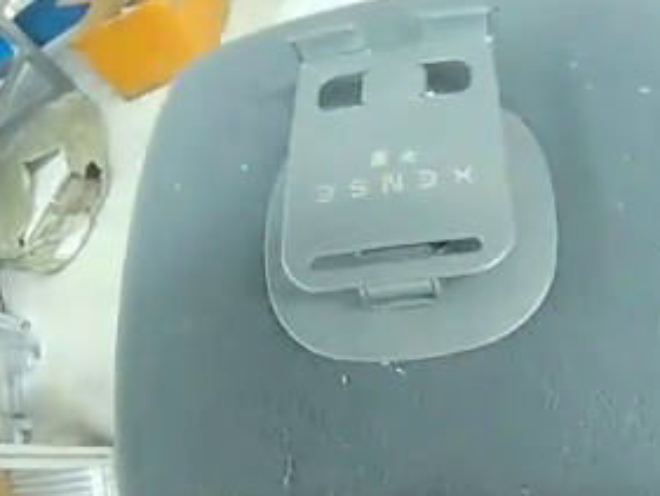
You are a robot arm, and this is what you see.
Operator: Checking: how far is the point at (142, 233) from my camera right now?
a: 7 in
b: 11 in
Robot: a: 7 in
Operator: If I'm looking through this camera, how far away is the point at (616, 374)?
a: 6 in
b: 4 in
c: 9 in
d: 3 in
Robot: b: 4 in
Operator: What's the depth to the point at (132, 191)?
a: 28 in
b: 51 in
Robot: b: 51 in
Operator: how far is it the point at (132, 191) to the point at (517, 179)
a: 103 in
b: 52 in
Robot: b: 52 in
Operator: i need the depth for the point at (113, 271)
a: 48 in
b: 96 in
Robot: a: 48 in
